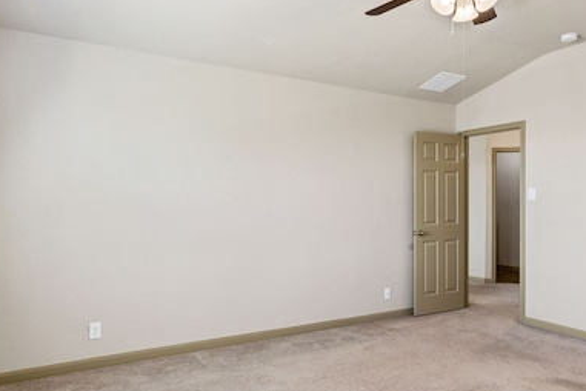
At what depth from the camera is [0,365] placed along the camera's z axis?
3.47 meters

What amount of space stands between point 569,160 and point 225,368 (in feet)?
12.0

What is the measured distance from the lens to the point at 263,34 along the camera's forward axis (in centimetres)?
380

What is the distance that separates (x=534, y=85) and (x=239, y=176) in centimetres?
311

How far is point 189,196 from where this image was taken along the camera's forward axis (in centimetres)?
411

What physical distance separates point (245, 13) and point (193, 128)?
111 cm

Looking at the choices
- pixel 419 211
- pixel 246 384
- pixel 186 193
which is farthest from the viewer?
pixel 419 211

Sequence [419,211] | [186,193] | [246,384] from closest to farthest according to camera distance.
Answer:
[246,384] → [186,193] → [419,211]

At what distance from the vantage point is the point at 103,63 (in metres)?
3.79

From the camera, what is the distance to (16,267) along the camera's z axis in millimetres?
3514

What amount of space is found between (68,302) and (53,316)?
0.13 m

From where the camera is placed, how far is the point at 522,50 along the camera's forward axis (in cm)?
442

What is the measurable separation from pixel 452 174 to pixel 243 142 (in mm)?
2619

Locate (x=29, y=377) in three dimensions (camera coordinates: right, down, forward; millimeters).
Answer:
(-1863, 1300, 3530)

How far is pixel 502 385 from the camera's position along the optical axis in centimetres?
324

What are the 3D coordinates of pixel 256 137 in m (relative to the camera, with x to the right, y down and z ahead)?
(-0.33, -0.53, 4.42)

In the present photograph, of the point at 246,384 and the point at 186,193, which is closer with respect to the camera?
the point at 246,384

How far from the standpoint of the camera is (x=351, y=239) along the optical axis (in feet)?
16.3

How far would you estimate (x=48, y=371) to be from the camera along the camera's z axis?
359cm

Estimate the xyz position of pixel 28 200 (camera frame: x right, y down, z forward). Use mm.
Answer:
(-1878, 40, 3553)

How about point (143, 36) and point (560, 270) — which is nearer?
point (143, 36)

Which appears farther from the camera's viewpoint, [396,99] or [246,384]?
[396,99]

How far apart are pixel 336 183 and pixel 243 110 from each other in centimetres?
121
